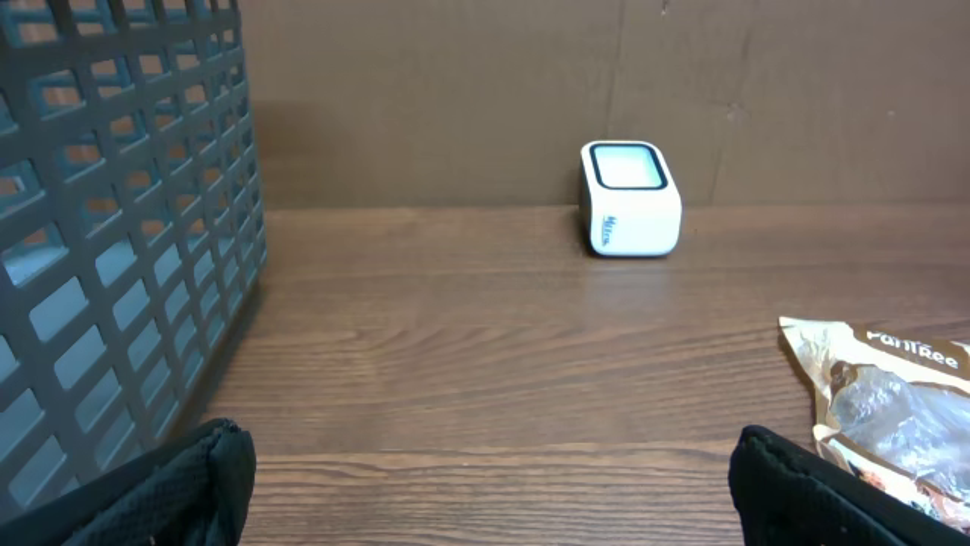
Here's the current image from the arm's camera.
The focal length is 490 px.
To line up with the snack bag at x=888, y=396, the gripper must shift right.
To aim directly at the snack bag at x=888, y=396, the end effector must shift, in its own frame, down.
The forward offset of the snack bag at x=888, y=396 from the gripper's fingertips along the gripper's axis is 15 centimeters.
